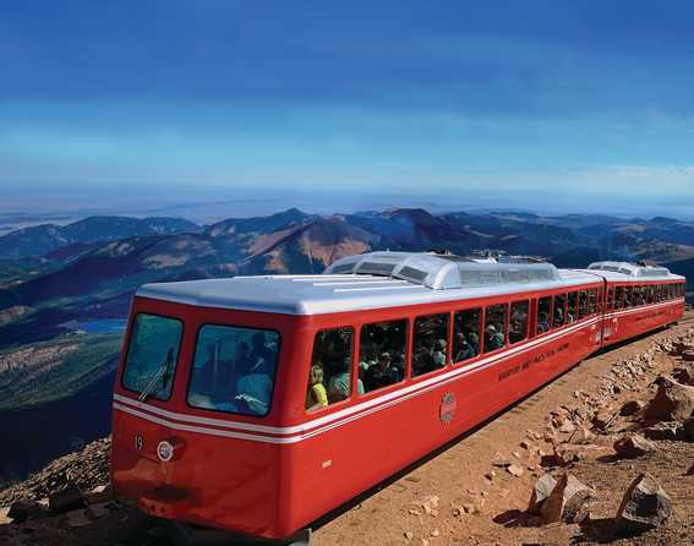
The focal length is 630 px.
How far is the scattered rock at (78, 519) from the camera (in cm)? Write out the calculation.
Endpoints: (65, 521), (91, 521)
Real size ≈ 32.5 cm
Size in pixels = 91 − 65 = 26 px
Distance from the camera = focal length × real size ÷ size in pixels = 630 × 32.5 ÷ 26 = 787.5 cm
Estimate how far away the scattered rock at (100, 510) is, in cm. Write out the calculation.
Endpoints: (87, 510), (109, 510)
Real size ≈ 28.8 cm
Size in pixels = 109 − 87 = 22 px
Distance from the camera = focal length × real size ÷ size in pixels = 630 × 28.8 ÷ 22 = 824.7 cm
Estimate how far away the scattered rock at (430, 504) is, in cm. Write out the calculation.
Endpoints: (432, 495), (432, 516)
Real size ≈ 26.5 cm
Size in pixels = 516 − 495 = 21 px
Distance from the camera = focal length × real size ÷ size in pixels = 630 × 26.5 ÷ 21 = 795.0 cm
